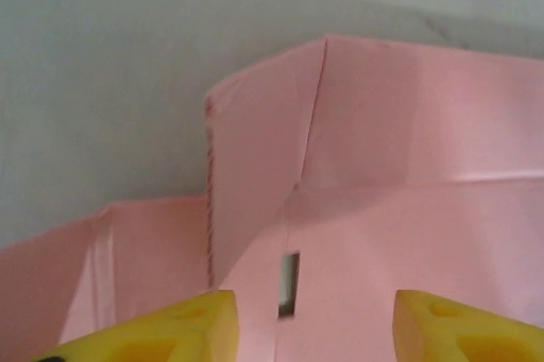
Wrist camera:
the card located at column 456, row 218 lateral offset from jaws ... right: 4.6 centimetres
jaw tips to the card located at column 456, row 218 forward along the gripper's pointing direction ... 4.3 centimetres
